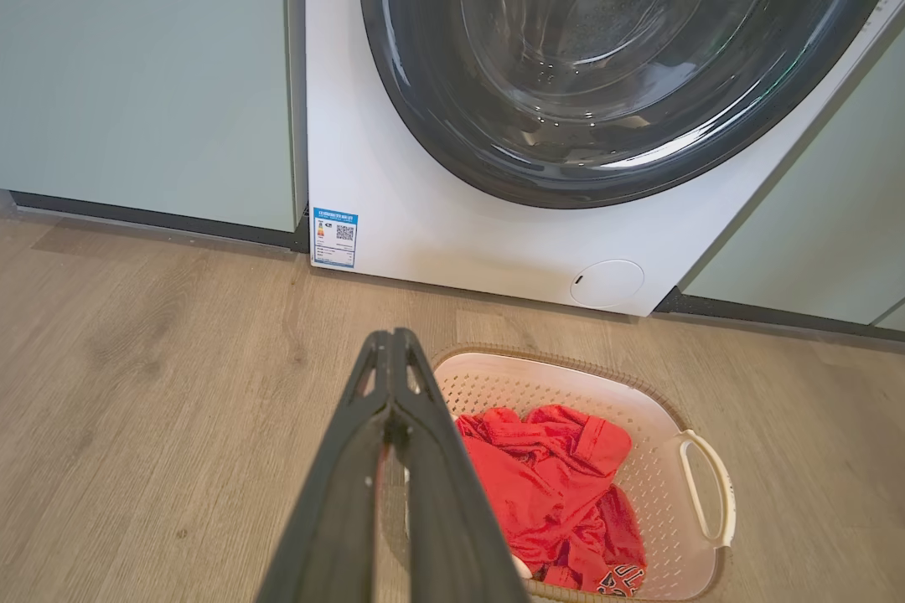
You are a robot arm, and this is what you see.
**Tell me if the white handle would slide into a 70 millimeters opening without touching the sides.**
Yes

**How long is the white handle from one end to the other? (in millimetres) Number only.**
106

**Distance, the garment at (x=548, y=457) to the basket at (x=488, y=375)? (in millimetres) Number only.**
114

